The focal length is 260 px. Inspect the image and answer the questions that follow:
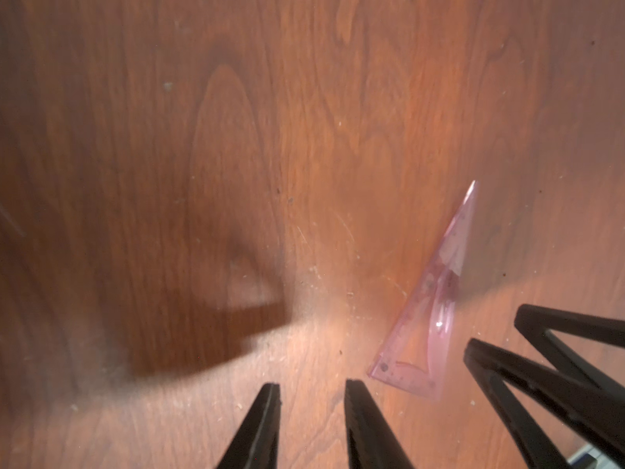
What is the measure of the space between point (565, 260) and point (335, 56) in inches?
9.30

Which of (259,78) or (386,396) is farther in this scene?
(386,396)

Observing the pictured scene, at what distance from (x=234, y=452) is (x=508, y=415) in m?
0.119

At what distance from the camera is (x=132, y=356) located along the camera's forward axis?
9.3cm

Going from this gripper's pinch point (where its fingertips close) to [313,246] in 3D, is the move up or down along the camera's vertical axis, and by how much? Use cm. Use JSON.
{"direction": "up", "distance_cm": 4.7}

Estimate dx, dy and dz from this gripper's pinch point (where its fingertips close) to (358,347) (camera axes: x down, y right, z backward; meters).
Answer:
(0.003, 0.022, -0.041)

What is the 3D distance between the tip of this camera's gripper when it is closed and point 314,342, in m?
0.029

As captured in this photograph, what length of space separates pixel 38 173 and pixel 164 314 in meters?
0.053

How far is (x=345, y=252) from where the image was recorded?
0.121 m

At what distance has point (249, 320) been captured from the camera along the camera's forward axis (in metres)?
0.108

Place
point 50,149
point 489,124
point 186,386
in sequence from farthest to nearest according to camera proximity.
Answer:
1. point 489,124
2. point 186,386
3. point 50,149

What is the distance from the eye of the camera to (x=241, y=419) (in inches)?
4.59

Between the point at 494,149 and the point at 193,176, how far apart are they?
15.6 cm

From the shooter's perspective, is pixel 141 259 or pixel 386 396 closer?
pixel 141 259

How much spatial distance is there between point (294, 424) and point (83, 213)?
122mm

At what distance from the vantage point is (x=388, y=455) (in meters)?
0.059

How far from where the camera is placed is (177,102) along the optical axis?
0.085 m

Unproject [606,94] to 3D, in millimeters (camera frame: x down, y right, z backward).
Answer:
(-90, 203, -179)

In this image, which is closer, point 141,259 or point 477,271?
point 141,259

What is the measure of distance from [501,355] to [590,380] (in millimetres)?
40

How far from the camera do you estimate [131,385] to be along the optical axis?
9.5 cm

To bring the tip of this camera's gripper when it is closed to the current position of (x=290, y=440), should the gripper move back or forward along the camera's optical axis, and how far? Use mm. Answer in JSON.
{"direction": "forward", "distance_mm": 35}

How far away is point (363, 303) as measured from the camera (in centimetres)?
13.1

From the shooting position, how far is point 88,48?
2.91 inches

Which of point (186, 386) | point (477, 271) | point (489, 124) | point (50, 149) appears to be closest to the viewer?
point (50, 149)

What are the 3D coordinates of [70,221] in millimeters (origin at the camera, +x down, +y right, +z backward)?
(-4, -72, -80)

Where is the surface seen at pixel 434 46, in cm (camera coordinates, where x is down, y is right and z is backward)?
(-7.9, 5.5, -11.8)
